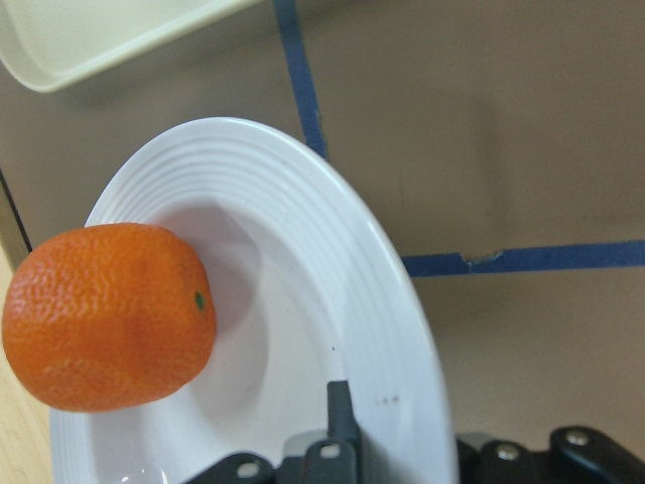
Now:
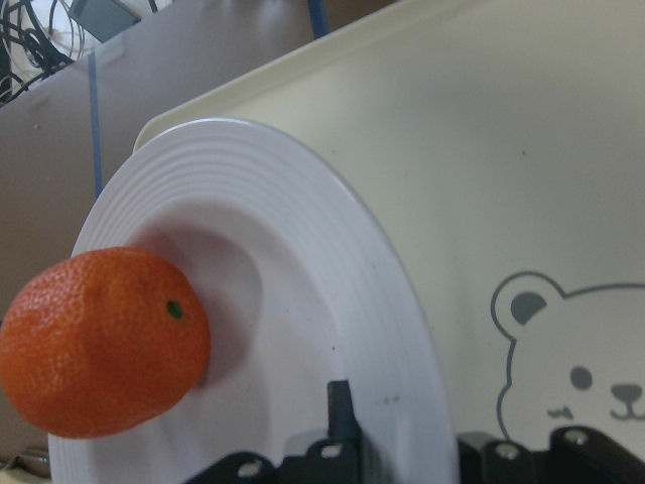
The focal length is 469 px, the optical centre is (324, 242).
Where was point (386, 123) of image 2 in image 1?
out of view
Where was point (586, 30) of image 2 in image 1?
out of view
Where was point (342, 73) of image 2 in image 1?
out of view
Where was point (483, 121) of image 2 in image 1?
out of view
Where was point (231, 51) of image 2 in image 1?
out of view
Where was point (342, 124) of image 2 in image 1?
out of view
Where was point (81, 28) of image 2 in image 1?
out of view
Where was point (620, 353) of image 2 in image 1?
out of view
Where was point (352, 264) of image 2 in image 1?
moved
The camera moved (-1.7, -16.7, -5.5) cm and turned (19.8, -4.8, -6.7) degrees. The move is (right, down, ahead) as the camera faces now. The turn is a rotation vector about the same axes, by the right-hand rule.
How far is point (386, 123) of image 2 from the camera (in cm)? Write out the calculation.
In image 1: out of view, so can't triangulate
Depth ≈ 27.1 cm
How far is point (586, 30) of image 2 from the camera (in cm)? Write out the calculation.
In image 1: out of view, so can't triangulate
Depth ≈ 22.0 cm
